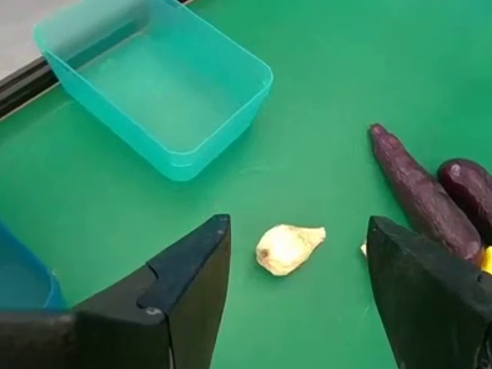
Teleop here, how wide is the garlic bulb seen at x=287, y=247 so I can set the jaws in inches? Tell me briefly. roughly 1.9 inches
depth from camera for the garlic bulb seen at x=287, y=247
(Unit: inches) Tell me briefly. Depth: 12.4 inches.
